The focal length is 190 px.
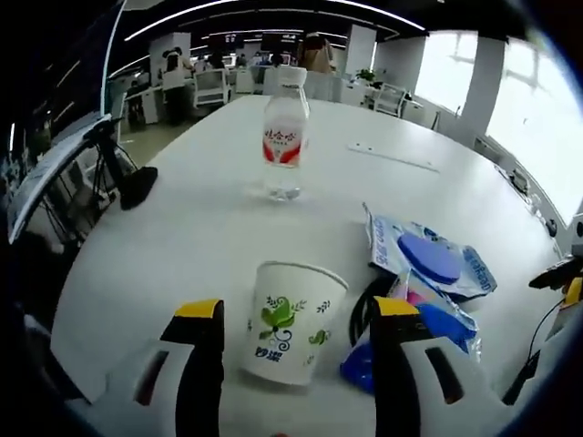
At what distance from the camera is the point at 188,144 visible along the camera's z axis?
0.388 m

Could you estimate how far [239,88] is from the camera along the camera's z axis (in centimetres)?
329.2

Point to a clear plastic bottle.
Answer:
[283, 137]

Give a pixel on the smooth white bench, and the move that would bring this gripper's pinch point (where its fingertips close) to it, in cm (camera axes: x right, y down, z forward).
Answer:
(182, 237), offset (-14.0, -2.5, 8.4)

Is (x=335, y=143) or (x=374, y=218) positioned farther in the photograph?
(x=335, y=143)

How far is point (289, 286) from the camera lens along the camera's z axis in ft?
0.388

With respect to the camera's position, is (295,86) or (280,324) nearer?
(280,324)

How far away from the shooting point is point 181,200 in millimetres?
252

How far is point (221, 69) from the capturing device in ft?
6.097

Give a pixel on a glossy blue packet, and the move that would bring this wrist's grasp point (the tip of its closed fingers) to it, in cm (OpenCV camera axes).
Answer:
(444, 323), offset (14.5, 5.3, -0.2)

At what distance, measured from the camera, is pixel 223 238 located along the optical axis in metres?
0.214

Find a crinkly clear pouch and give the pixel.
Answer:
[428,264]

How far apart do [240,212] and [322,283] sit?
6.36 inches

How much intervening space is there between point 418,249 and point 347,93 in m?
3.133

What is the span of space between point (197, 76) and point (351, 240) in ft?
9.662

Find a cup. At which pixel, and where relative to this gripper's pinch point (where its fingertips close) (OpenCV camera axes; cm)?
(291, 321), offset (-0.1, 1.4, -2.0)

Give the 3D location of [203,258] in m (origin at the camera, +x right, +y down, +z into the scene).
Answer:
(-0.104, 0.046, 0.192)

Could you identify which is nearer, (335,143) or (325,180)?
(325,180)

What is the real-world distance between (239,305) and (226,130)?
1.458ft

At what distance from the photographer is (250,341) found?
0.102 meters

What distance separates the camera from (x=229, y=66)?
2443 millimetres

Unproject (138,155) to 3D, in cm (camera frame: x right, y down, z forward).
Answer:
(-217.0, -84.0, 186.9)
